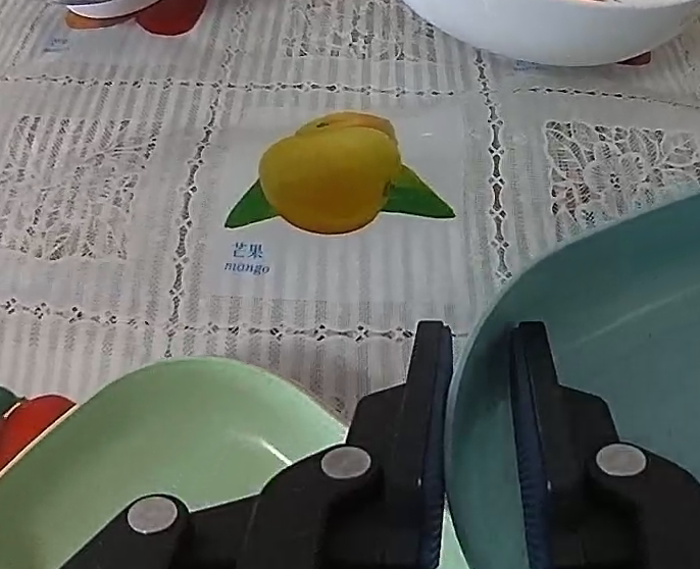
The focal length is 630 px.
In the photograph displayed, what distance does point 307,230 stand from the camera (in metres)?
0.24

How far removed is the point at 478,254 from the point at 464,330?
0.107ft

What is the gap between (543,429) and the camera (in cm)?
8.8

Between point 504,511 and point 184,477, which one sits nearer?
point 504,511

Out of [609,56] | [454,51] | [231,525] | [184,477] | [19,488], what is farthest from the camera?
[454,51]

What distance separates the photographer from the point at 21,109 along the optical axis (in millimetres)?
265

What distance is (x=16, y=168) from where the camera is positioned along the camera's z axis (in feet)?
0.82

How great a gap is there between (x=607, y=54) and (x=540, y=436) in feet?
0.73

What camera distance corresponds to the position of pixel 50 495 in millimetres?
173

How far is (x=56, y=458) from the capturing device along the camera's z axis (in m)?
0.17

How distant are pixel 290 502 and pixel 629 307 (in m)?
0.10

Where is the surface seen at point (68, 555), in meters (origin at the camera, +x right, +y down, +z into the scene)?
(-0.093, 0.089, 0.175)

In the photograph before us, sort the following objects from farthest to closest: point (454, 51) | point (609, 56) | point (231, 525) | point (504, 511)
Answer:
1. point (454, 51)
2. point (609, 56)
3. point (504, 511)
4. point (231, 525)

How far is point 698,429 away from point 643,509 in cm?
7.7

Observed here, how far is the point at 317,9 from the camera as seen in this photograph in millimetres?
300

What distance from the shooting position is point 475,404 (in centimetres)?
11.6

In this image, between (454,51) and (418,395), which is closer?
(418,395)

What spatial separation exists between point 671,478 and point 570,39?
0.21 metres

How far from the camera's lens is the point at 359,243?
237mm

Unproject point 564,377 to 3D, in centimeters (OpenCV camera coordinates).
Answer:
(4.6, 2.2, 13.2)

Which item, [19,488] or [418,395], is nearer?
[418,395]

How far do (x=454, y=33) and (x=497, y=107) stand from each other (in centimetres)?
3.9

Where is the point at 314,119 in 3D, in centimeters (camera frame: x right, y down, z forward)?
(-1.6, -6.9, 26.3)
